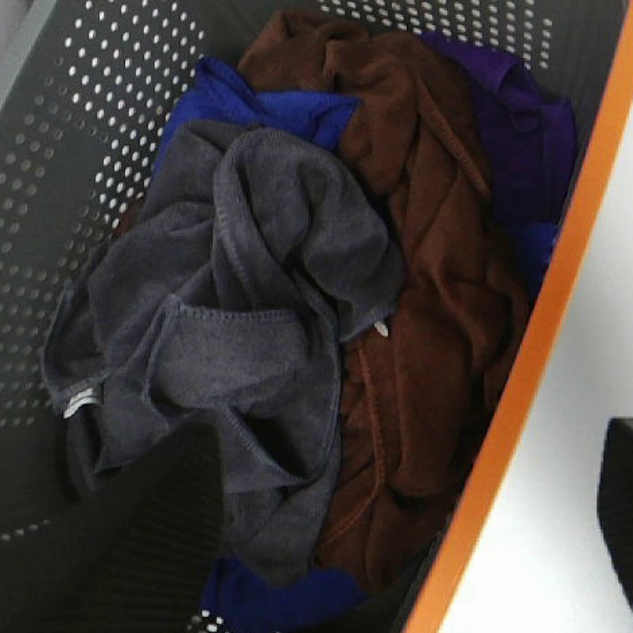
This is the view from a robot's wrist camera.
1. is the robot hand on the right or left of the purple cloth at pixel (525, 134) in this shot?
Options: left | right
left
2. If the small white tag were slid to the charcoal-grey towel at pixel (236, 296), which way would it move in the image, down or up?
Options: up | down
up
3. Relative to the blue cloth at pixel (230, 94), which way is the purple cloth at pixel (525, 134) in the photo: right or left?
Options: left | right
right
